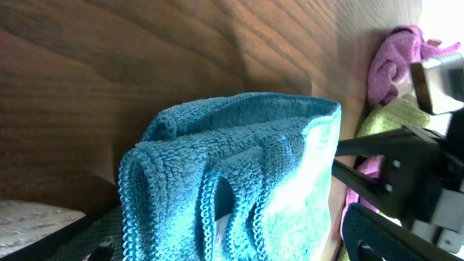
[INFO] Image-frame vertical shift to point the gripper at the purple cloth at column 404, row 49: Up.
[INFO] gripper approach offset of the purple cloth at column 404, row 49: 296 mm.
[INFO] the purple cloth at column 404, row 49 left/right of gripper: Right.
